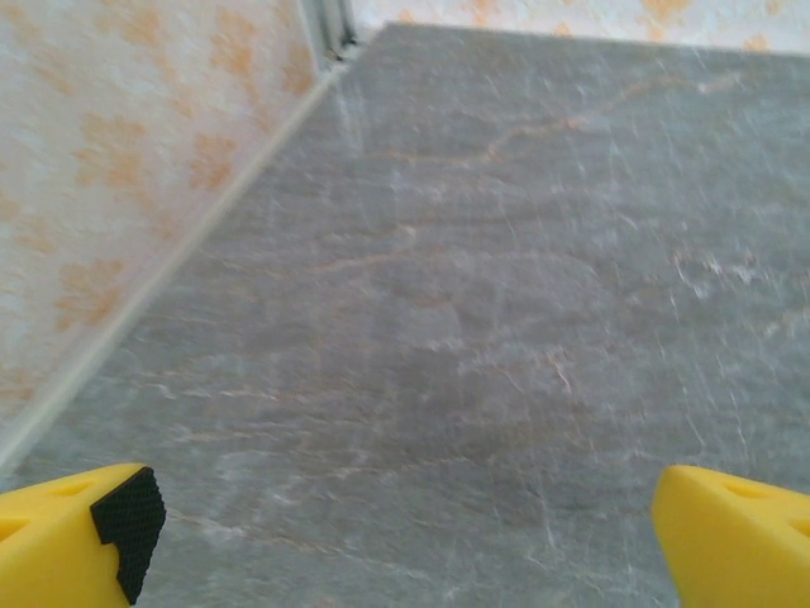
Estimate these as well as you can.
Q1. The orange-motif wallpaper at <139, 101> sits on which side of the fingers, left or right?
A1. Left

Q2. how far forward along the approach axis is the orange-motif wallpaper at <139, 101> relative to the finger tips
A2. Approximately 11.2in

